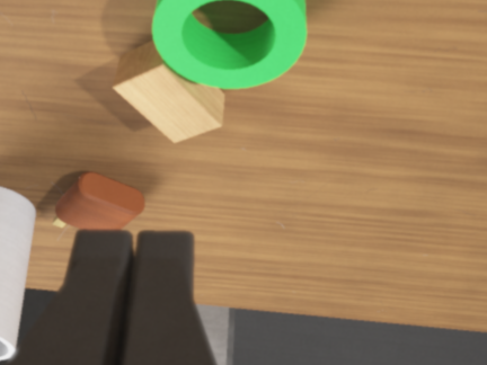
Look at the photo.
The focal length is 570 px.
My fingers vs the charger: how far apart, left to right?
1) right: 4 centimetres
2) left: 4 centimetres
2)

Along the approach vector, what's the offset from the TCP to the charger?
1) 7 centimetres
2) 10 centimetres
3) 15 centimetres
3)

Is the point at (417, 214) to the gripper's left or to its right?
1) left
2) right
2)

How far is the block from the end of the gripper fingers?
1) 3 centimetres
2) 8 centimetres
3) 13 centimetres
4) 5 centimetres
3)

